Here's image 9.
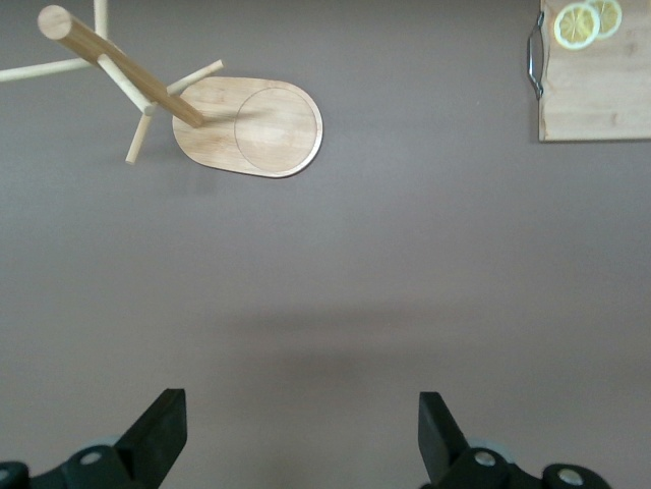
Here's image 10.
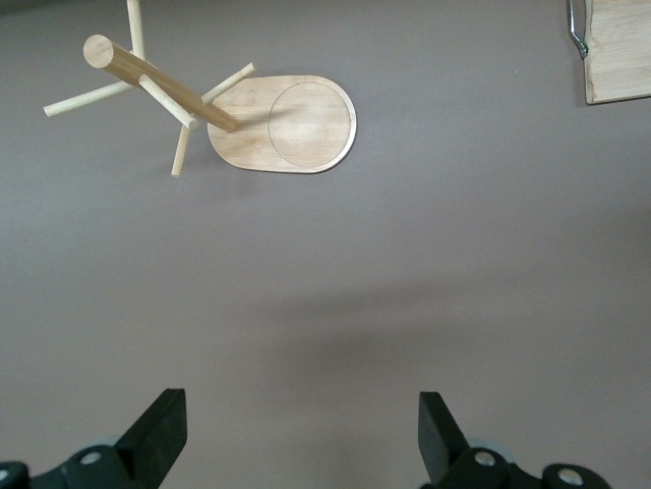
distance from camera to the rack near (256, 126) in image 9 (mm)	574
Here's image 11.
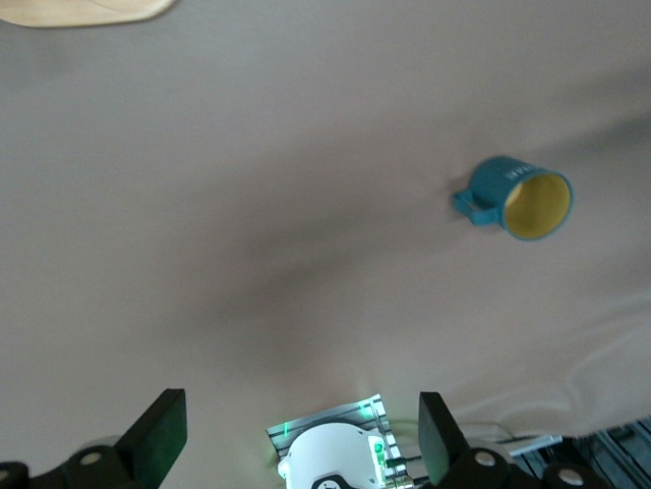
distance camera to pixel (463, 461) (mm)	103
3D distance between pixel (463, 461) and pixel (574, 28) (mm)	520
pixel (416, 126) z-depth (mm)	470
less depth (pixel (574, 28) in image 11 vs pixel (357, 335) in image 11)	pixel (574, 28) in image 11
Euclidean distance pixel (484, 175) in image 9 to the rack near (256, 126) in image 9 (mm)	341
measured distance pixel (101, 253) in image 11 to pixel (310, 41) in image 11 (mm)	355
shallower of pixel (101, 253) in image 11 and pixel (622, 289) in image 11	pixel (101, 253) in image 11
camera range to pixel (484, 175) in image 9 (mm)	573
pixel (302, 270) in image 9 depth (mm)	593
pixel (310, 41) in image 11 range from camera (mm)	418
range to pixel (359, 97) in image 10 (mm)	562
